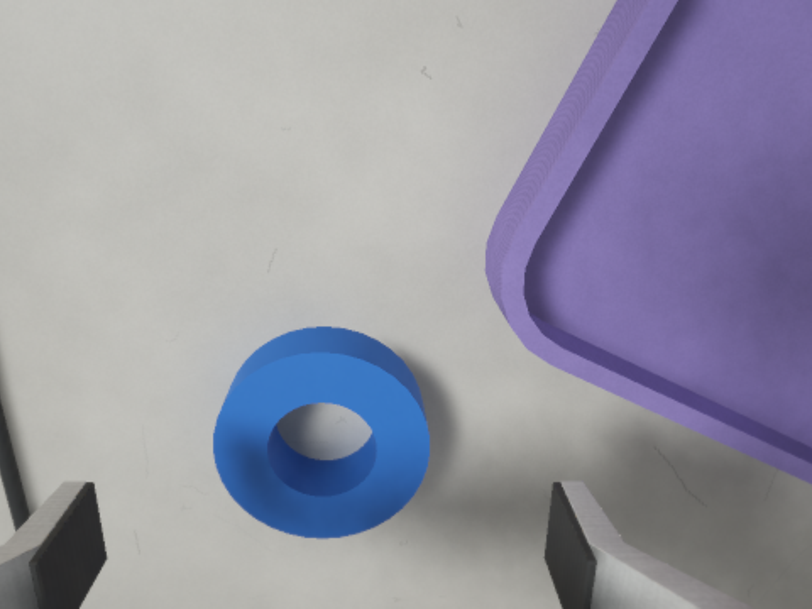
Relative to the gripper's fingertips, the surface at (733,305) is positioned 0.119 m right, 0.027 m up and 0.063 m forward.
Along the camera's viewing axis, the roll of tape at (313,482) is 0.194 m out.
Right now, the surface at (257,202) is 0.089 m from the gripper tips.
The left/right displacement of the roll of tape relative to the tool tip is 0.008 m left.
